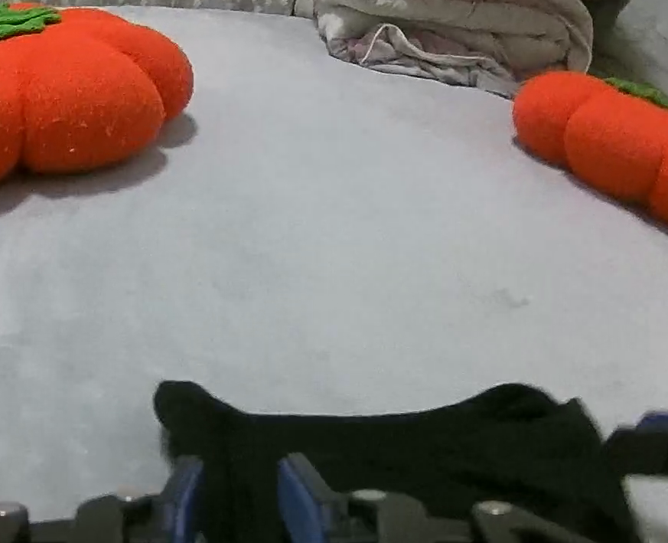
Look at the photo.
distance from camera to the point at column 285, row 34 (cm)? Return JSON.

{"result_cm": 113.6}

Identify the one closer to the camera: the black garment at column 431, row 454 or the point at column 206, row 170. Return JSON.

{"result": "black garment at column 431, row 454"}

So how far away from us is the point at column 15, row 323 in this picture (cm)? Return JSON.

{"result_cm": 26.7}

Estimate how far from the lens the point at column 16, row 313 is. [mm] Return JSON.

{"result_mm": 275}

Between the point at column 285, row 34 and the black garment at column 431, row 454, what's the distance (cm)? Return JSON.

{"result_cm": 107.9}

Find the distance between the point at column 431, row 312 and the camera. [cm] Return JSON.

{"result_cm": 36.1}

